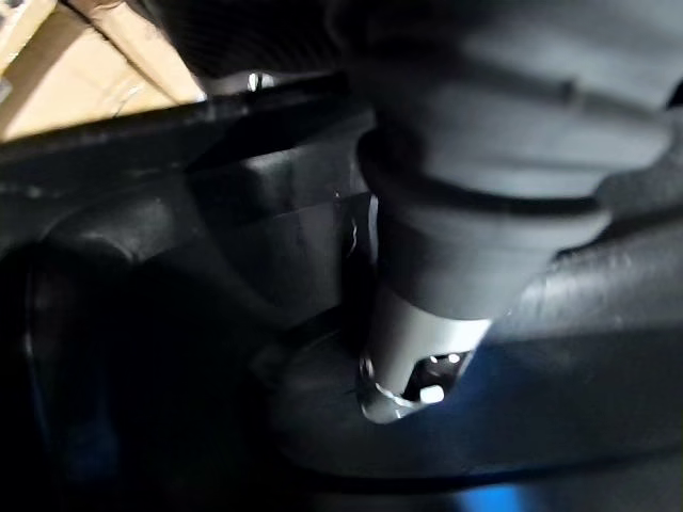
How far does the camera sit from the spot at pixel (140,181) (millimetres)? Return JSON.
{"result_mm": 93}
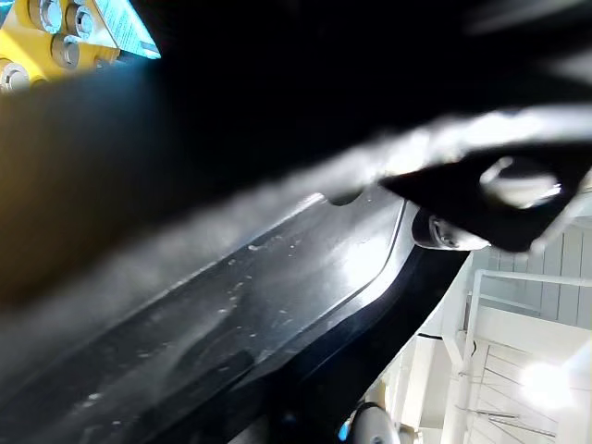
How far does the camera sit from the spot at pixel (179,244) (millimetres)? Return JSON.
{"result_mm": 69}
